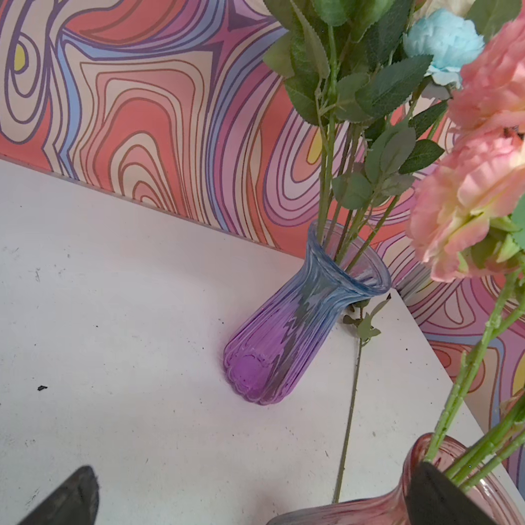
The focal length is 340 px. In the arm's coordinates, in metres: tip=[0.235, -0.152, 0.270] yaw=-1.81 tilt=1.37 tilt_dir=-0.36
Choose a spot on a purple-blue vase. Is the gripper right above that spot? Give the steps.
Purple-blue vase: pixel (272, 349)
Where the gripper would land: below the picture
Gap right in the picture: about 0.125 m
Gap up in the picture: about 0.225 m
Picture right, in the arm's axes = (cos(yaw), sin(yaw)) = (cos(-1.81), sin(-1.81)) = (-0.237, -0.972)
Picture up, in the arm's axes = (-sin(yaw), cos(yaw)) = (0.972, -0.237)
Move = gap right * picture right + gap up * picture up = 0.125 * (-0.237, -0.972) + 0.225 * (0.972, -0.237) = (0.189, -0.175) m
New position = tip + move = (0.235, -0.152) + (0.189, -0.175) = (0.424, -0.327) m
Length of the move = sqrt(0.189^2 + (-0.175)^2) = 0.258 m
Lined up (within 0.02 m)? 0.258 >= 0.02, so no
